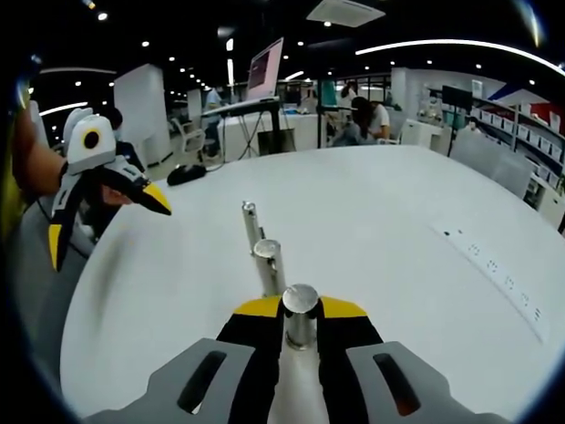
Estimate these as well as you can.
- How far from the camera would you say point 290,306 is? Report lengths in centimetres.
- I'd say 10 cm.
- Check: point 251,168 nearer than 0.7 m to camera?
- Yes.
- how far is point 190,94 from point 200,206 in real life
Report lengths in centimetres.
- Around 584 cm.
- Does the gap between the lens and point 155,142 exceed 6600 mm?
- No.
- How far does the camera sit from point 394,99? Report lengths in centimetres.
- I'd say 411 cm.
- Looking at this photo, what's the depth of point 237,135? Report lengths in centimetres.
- Depth: 182 cm.
